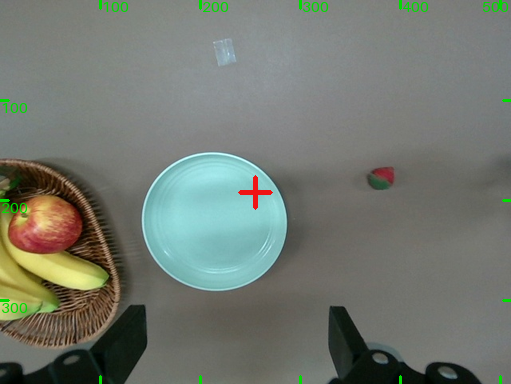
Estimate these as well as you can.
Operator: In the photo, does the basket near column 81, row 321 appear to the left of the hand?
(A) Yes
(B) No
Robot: A
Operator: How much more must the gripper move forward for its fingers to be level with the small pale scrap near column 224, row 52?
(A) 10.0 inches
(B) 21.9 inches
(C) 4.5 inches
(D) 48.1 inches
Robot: A
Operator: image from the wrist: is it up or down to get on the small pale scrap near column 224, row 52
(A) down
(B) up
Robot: B
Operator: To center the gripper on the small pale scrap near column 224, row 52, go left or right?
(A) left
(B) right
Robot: A
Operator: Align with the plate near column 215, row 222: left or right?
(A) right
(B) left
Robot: B
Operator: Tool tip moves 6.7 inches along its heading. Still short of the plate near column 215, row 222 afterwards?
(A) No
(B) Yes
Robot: B
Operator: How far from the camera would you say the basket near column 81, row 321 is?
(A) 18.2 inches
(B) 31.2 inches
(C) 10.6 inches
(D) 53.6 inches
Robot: A
